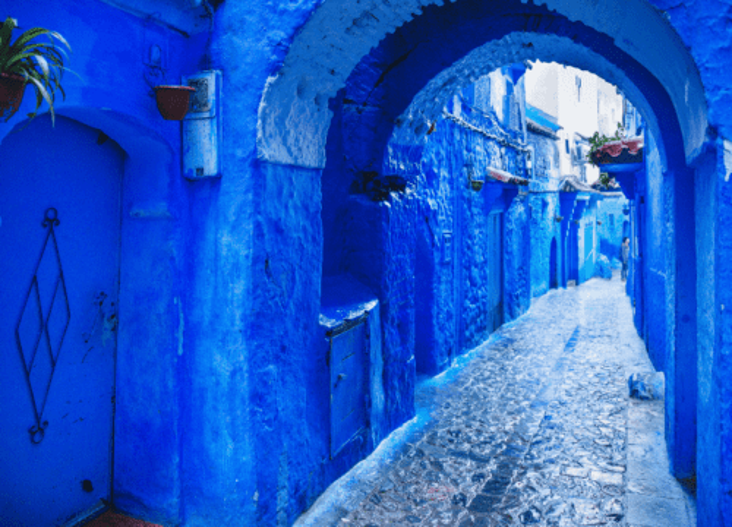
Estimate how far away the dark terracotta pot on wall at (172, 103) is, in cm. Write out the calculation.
Edge pixels: (153, 89), (195, 89)
True size ~ 23.7 cm
Apparent size = 195 - 153 = 42 px
Focal length ~ 530 px
Depth = focal length * true size / apparent size = 530 * 23.7 / 42 = 299.1 cm
